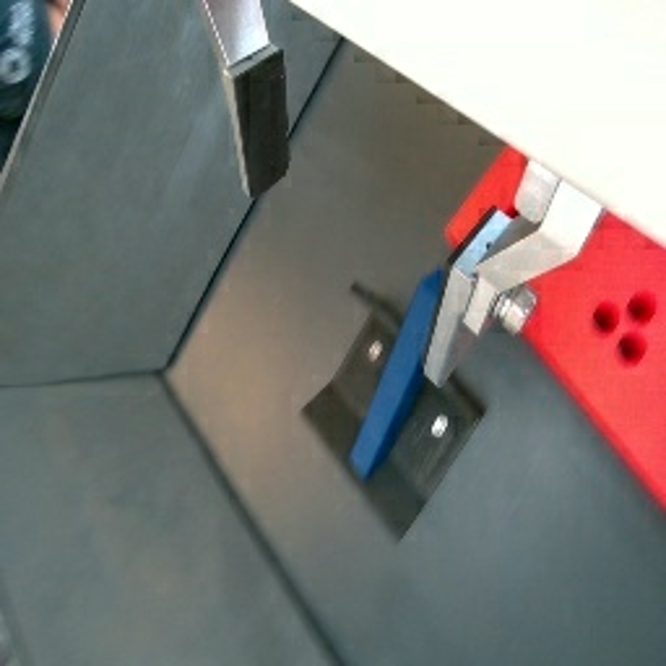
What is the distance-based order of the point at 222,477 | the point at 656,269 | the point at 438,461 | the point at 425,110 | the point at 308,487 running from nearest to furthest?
1. the point at 656,269
2. the point at 438,461
3. the point at 425,110
4. the point at 308,487
5. the point at 222,477

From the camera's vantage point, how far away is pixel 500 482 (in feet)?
1.093

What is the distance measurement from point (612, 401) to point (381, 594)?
8.91 inches

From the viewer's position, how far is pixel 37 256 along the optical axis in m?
0.427

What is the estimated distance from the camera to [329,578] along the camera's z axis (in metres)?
0.391

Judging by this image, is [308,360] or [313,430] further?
[308,360]

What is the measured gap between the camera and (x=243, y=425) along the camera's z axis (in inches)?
17.42

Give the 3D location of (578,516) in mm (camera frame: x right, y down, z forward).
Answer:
(195, 106, 309)

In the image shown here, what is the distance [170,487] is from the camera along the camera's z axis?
432 millimetres

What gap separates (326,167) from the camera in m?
0.417

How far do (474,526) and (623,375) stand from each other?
145 millimetres

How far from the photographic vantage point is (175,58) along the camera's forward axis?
0.393 meters

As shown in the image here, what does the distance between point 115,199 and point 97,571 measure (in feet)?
0.918

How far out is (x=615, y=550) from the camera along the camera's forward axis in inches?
11.74

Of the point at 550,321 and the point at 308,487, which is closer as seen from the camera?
the point at 550,321

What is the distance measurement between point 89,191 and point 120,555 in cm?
27.9

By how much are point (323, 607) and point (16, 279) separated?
411 millimetres

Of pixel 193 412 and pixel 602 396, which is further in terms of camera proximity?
pixel 193 412

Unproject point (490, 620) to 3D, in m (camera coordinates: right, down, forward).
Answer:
(0.135, 0.177, 0.331)

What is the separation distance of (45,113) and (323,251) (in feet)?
0.943

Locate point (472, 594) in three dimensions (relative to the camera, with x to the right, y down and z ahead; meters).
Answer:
(0.123, 0.164, 0.337)

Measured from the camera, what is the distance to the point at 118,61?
386 millimetres

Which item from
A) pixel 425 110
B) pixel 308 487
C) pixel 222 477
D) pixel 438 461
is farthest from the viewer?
pixel 222 477
